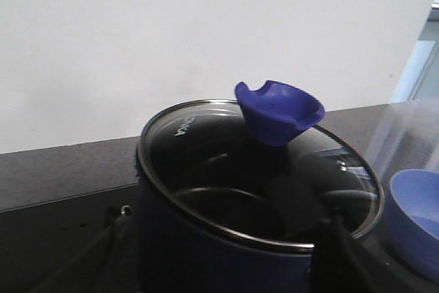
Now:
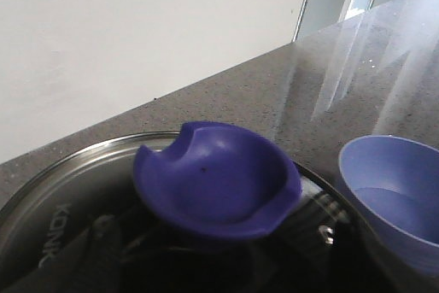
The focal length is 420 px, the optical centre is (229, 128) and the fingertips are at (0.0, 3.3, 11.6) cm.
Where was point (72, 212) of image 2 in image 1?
[197, 118]
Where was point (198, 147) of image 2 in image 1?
[269, 91]
